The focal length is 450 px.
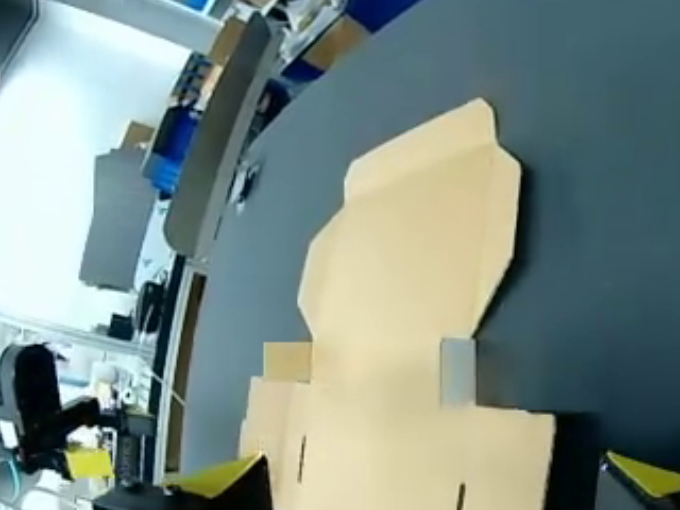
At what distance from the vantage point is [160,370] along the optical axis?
137.8 cm

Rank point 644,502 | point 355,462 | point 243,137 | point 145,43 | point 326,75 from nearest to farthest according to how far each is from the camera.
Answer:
point 644,502 < point 355,462 < point 326,75 < point 243,137 < point 145,43

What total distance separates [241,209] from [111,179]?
8.849ft

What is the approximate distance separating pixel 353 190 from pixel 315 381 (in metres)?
0.186

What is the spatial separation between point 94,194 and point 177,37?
1.372 m

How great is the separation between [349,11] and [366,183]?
8.058 feet

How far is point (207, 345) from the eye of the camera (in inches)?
29.11

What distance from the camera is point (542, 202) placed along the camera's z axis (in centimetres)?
23.9

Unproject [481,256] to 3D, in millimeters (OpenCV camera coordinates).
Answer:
(86, 0, 266)

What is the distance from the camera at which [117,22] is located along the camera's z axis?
295.5 centimetres

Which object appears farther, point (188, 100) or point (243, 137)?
point (188, 100)

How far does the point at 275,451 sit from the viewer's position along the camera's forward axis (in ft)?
1.383

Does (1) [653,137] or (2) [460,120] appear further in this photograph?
(2) [460,120]

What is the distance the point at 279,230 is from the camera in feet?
1.939

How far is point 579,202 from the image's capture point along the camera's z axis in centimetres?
21.7

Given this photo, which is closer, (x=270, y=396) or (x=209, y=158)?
(x=270, y=396)

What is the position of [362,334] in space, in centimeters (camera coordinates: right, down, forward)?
(1.7, 6.3, 35.0)

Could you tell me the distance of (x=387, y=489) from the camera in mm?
272

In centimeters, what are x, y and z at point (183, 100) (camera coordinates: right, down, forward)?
(-125.0, -119.6, 320.0)

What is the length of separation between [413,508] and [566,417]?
123 millimetres

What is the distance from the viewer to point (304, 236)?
20.20 inches

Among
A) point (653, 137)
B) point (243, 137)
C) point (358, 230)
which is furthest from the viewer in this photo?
point (243, 137)

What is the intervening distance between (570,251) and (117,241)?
3157mm
